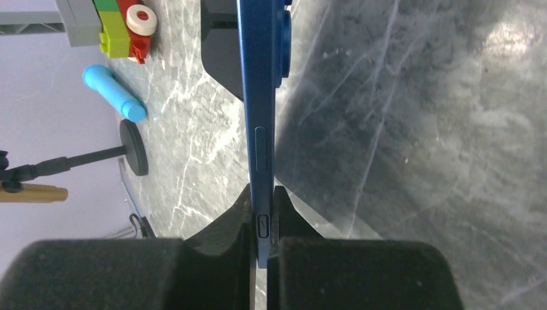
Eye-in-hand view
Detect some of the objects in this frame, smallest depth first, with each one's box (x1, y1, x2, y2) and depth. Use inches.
1. gray block: [56, 0, 102, 47], 10.0 in
2. yellow-green toy block: [98, 11, 130, 58], 10.4 in
3. white toy ring: [126, 5, 157, 36], 10.6 in
4. red toy block: [117, 0, 151, 64], 11.1 in
5. wooden stick: [0, 183, 68, 203], 17.9 in
6. blue dumbbell toy: [83, 65, 146, 123], 18.5 in
7. black round-base stand: [119, 119, 148, 176], 18.6 in

